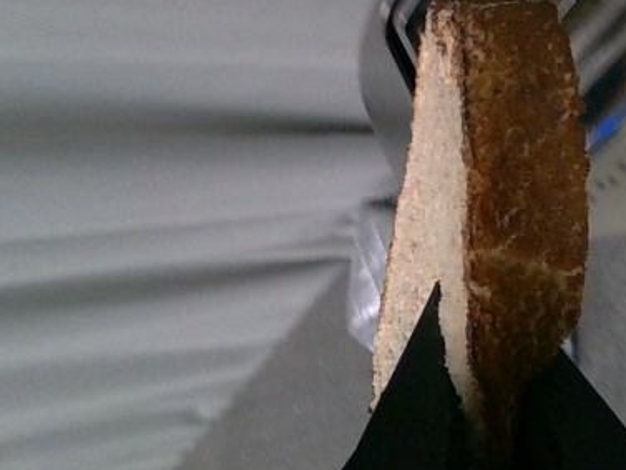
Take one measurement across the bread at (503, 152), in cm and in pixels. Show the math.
Actual size ≈ 5.1 cm
Edges: (464, 413), (526, 1)
Size in pixels = √((526 − 464)² + (413 − 1)²) = 417 px
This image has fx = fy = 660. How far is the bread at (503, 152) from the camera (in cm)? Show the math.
Distance = focal length × actual size ÷ size in pixels = 660 × 5.1 ÷ 417 = 8.1 cm
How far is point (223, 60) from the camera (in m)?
0.421
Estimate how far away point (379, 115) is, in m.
0.349
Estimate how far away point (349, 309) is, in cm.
66.9
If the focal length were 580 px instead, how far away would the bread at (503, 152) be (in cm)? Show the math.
Distance = focal length × actual size ÷ size in pixels = 580 × 5.1 ÷ 417 = 7.1 cm
